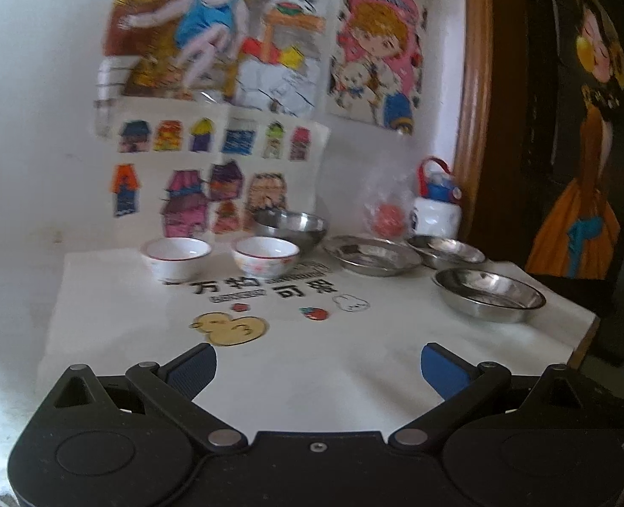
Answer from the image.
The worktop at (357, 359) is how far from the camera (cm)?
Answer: 26.7 cm or so.
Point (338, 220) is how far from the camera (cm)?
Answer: 65.4 cm or so.
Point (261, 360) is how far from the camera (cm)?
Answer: 25.1 cm or so.
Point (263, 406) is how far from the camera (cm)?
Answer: 20.2 cm or so.
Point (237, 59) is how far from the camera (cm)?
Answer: 43.7 cm or so.
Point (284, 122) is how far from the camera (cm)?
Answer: 52.1 cm or so.
